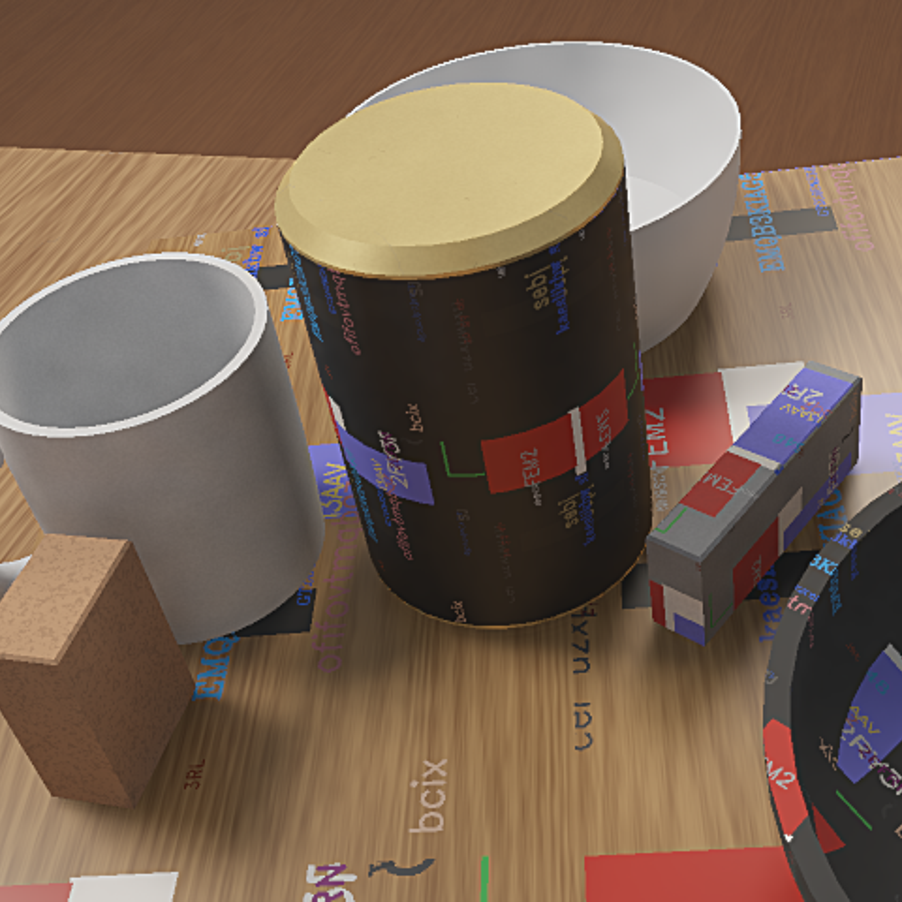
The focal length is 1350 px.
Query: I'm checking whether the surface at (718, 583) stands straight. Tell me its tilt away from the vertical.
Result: 0°
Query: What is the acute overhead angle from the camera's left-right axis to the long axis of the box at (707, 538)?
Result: 50°
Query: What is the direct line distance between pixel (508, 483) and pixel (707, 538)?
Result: 0.047 m
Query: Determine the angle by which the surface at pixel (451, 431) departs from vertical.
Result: 0°
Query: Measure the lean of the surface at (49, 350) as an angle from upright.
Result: 0°
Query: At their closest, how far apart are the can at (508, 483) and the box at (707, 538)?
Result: 0.012 m
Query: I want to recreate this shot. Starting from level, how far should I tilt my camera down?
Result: 41°
